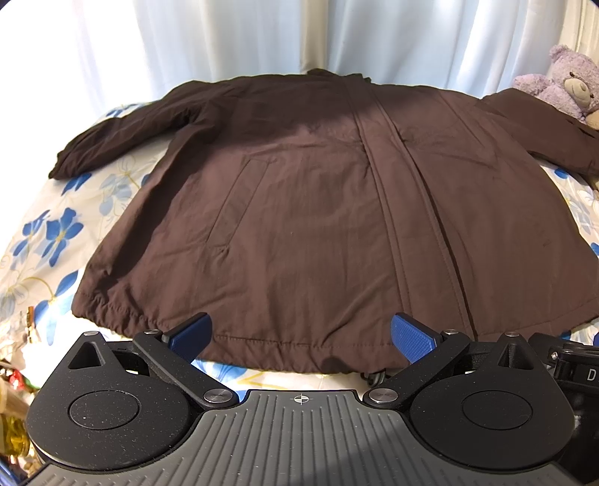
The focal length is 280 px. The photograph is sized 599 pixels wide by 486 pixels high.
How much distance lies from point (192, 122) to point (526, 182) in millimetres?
538

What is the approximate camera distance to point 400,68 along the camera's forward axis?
61.4cm

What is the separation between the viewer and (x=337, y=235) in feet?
0.894

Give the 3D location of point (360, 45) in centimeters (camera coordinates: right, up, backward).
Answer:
(14.7, 51.0, -56.6)

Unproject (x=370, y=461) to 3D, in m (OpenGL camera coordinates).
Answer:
(0.013, -0.040, -0.041)

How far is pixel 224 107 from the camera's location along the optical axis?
1.384ft

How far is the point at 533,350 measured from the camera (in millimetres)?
68

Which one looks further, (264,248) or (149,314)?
(264,248)

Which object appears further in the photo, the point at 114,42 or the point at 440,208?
the point at 114,42

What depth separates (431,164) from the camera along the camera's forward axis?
33.5 cm

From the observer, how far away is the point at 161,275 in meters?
0.244

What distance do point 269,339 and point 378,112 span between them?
0.392 m

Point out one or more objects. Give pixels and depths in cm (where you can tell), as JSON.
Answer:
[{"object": "blue-flowered sheet", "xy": [49, 232]}, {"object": "dark brown jacket", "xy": [299, 209], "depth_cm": 29.3}, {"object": "white curtain", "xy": [261, 33], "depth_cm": 54.4}]

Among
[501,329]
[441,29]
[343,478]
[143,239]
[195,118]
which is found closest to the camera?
[343,478]

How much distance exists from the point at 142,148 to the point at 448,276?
50.5cm

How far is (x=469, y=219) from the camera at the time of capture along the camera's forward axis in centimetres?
28.5

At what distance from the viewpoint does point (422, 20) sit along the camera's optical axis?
18.98 inches

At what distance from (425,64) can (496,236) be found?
58.4cm
